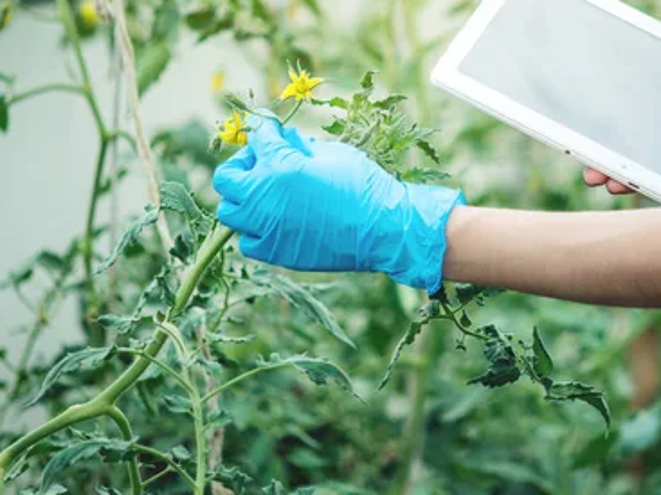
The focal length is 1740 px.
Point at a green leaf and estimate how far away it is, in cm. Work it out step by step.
Position in the image: (301, 303)
Endpoints: (256, 270), (353, 342)
Span in the image = √((353 − 256)² + (342 − 270)²) = 121 px
Real span ≈ 7.8 cm
Depth = focal length × real span ÷ span in the image = 1740 × 7.8 ÷ 121 = 112.2 cm
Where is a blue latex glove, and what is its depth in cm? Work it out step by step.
Position in the image: (332, 209)
Endpoints: (217, 171), (443, 245)
Span in the image = √((443 − 217)² + (245 − 171)²) = 238 px
Real span ≈ 15.4 cm
Depth = focal length × real span ÷ span in the image = 1740 × 15.4 ÷ 238 = 112.6 cm
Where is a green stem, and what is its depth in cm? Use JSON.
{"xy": [123, 378], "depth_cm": 109.1}
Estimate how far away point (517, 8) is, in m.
1.307
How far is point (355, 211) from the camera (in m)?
1.123
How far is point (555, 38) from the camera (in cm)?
130.9
